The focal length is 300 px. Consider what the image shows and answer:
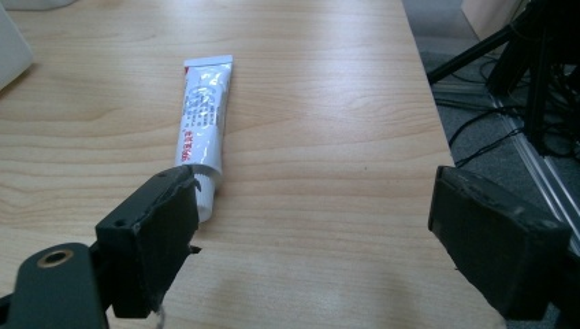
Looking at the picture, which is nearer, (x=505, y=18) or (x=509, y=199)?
(x=509, y=199)

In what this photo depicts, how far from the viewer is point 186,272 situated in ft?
0.384

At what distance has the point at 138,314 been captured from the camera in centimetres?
6.7

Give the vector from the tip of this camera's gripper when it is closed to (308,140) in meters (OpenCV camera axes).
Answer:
(0.002, -0.020, 0.052)

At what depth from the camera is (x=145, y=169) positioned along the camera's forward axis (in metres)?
0.153

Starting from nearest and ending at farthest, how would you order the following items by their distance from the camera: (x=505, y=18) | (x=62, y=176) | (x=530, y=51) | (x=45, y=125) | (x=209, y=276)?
(x=209, y=276) < (x=62, y=176) < (x=45, y=125) < (x=530, y=51) < (x=505, y=18)

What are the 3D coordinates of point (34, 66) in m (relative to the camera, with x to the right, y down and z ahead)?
(-0.190, -0.073, 0.220)

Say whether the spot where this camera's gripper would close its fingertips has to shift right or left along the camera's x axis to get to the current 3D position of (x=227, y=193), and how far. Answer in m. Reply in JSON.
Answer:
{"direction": "left", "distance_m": 0.038}

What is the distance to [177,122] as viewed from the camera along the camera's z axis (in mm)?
176

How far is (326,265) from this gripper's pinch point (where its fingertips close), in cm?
3.4

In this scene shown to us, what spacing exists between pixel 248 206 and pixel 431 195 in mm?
86

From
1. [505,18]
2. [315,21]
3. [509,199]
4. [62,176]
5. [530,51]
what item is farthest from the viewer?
[505,18]

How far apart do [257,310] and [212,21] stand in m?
0.248

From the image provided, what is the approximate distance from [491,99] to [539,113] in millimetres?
245

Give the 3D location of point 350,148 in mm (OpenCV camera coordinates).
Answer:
(33, -8, 160)

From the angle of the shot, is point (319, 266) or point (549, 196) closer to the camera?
point (319, 266)

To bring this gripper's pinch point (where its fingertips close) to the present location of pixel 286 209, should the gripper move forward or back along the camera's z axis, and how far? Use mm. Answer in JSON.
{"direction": "forward", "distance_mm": 23}

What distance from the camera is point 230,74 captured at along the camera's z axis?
197mm

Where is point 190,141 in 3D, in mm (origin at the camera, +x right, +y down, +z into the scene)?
(-46, -10, 138)

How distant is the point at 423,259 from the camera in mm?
119

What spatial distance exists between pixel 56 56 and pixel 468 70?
1.600 meters

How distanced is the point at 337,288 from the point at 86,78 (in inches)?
8.52

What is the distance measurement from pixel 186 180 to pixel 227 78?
0.389ft

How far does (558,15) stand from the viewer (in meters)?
0.971

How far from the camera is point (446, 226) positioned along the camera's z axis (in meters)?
0.086

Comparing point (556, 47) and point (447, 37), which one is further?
point (447, 37)

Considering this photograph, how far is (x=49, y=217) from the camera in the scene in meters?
0.134
